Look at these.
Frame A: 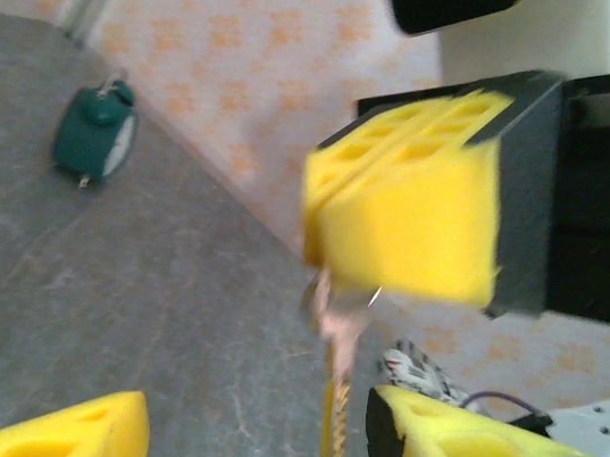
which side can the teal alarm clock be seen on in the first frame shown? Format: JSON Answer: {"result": "left"}
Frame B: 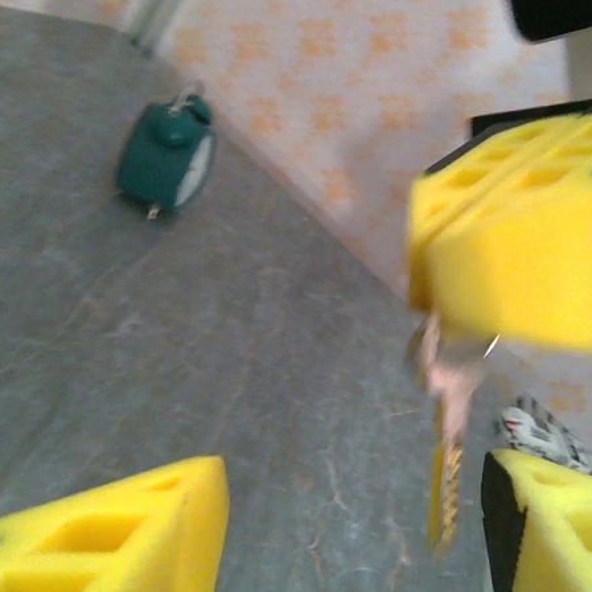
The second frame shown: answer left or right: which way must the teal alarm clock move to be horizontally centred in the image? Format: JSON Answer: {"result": "right"}
